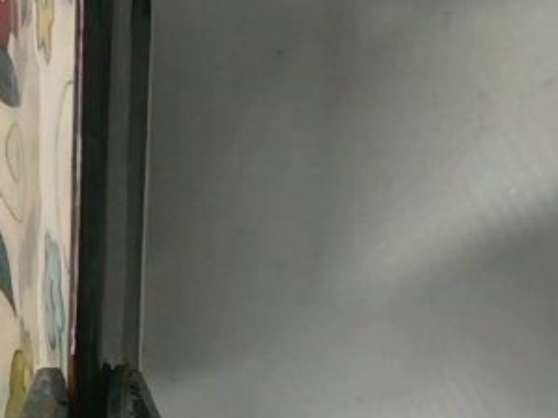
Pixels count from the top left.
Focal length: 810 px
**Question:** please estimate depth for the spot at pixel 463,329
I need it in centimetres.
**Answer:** 18.8 cm

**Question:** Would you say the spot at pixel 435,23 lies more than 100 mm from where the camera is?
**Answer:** yes

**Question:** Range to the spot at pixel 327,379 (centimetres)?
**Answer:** 21.2 cm

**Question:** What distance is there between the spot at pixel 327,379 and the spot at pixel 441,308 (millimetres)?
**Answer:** 38 mm

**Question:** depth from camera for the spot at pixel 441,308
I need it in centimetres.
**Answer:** 19.0 cm

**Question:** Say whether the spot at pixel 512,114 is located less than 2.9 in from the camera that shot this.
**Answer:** no

